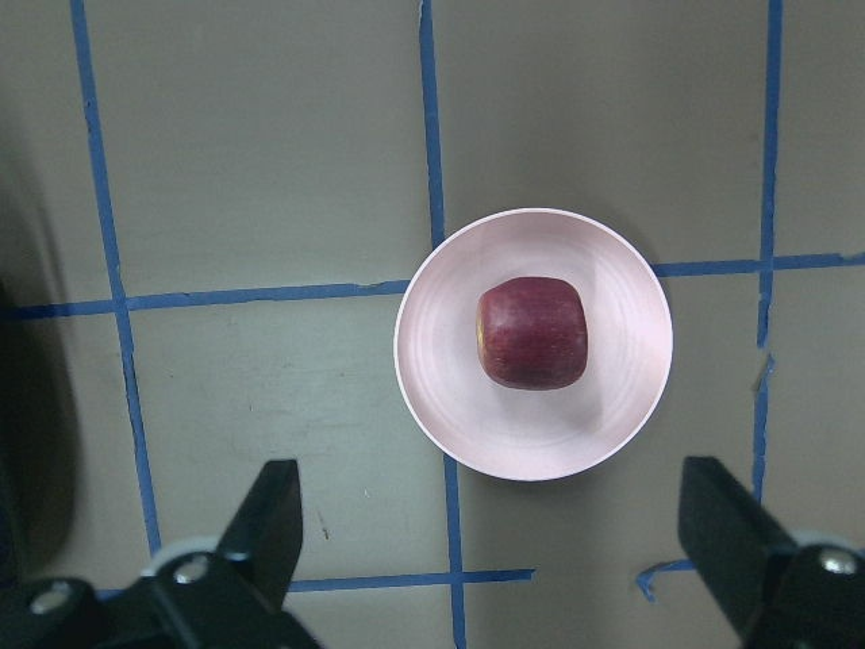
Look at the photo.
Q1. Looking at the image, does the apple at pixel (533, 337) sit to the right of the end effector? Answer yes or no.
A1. Yes

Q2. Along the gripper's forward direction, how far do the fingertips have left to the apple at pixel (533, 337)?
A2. 23.3 cm

